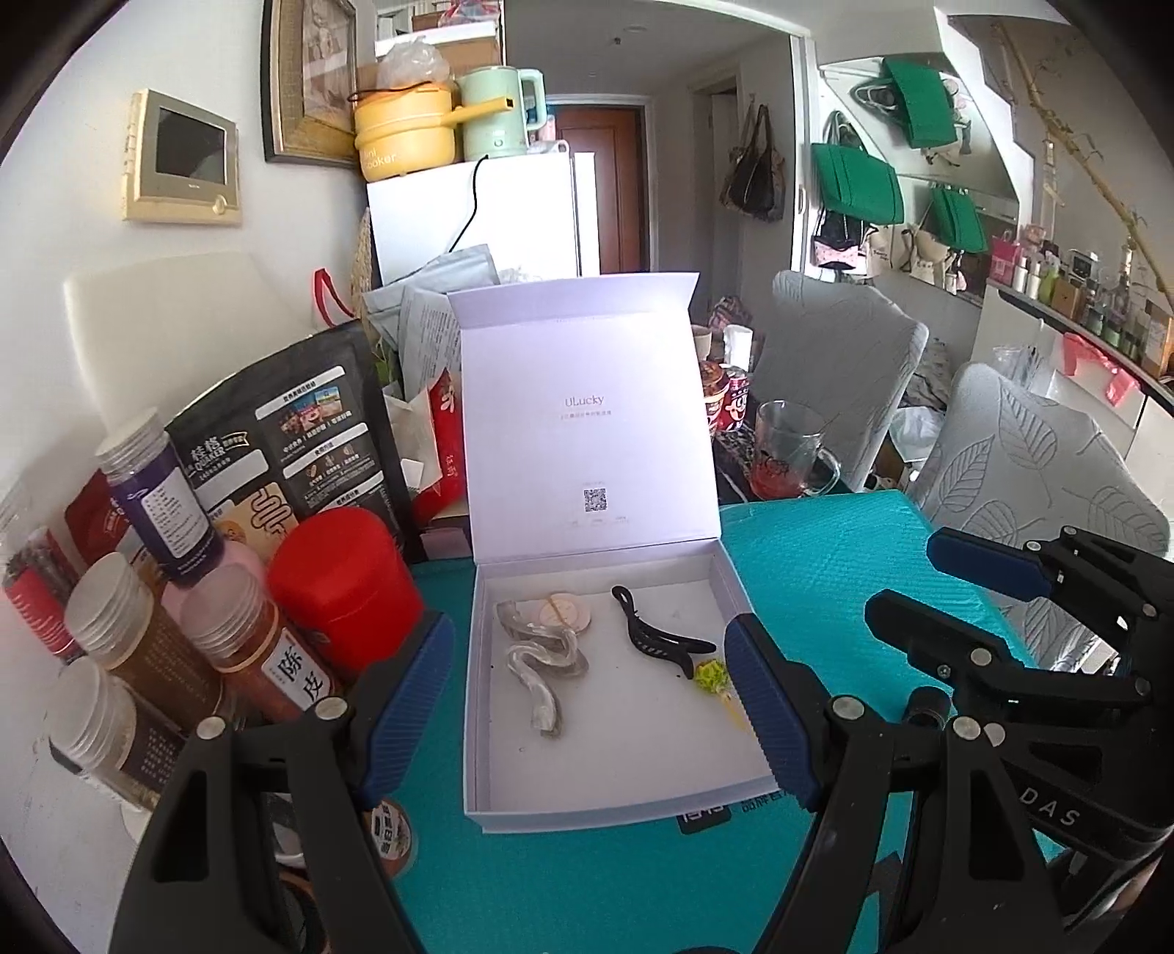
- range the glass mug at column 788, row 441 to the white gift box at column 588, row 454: 23 cm
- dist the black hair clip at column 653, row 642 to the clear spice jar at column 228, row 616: 31 cm
